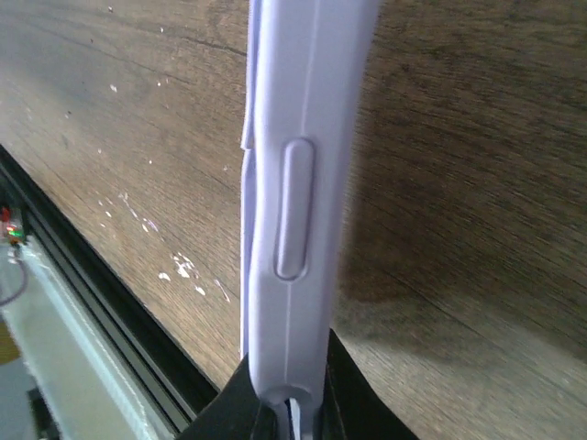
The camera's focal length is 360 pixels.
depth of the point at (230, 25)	15.0 centimetres
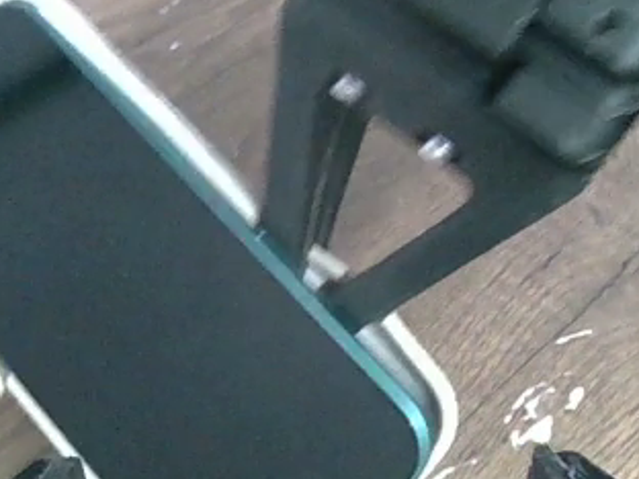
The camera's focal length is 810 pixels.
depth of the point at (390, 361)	17.1 centimetres
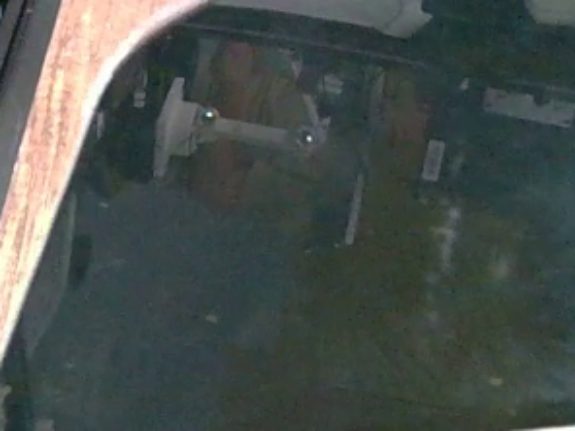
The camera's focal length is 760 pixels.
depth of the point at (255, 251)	6.3 centimetres
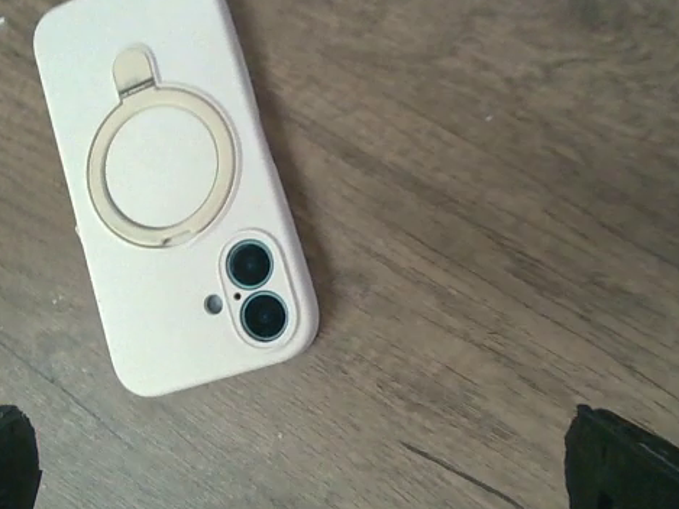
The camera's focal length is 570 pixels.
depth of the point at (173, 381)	18.9 centimetres
